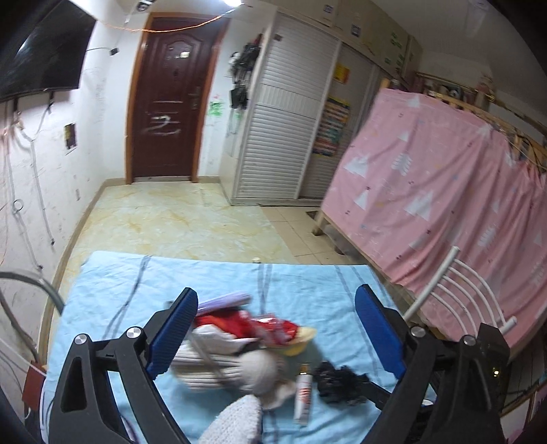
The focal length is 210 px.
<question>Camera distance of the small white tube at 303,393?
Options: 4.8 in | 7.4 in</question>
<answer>7.4 in</answer>
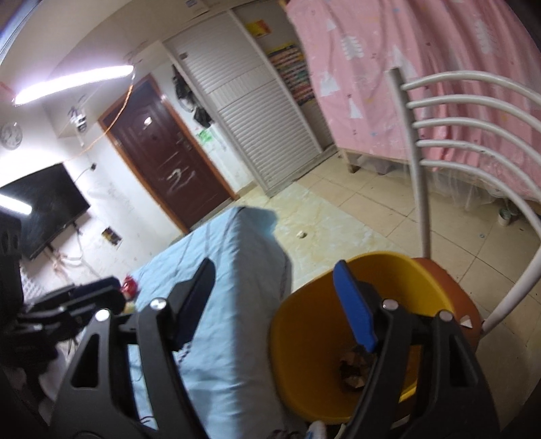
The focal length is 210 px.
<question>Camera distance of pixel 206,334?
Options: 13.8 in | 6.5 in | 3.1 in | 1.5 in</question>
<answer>6.5 in</answer>
